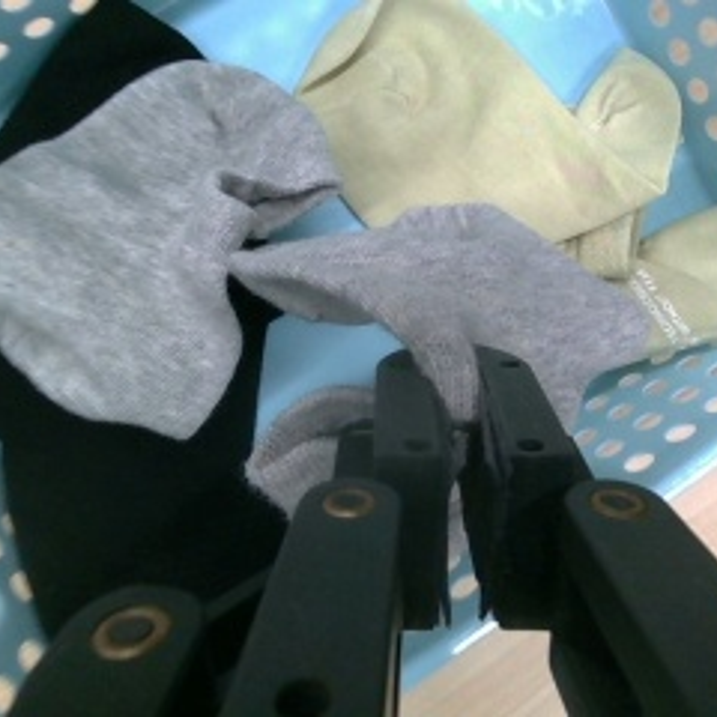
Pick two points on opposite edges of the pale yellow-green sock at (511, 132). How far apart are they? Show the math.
True span: about 13.0 cm
Endpoints: (299, 88), (667, 166)
Span in pixels = sqrt((667 - 299)^2 + (166 - 88)^2) = 376 px
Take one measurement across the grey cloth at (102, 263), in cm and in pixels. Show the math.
True span: about 10.2 cm
Endpoints: (35, 384), (214, 63)
Span in pixels = sqrt((214 - 35)^2 + (384 - 63)^2) = 368 px
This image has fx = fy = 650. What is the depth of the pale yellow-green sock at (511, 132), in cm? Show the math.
Depth = focal length * true span / span in pixels = 650 * 13.0 / 376 = 22.5 cm
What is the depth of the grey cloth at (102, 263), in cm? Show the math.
Depth = focal length * true span / span in pixels = 650 * 10.2 / 368 = 18.0 cm
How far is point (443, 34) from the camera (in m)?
0.222
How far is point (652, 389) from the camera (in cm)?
21.6
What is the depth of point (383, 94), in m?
0.222
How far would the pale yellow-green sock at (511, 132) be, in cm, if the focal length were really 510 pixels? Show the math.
Depth = focal length * true span / span in pixels = 510 * 13.0 / 376 = 17.6 cm
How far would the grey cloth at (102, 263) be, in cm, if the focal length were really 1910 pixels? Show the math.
Depth = focal length * true span / span in pixels = 1910 * 10.2 / 368 = 52.9 cm
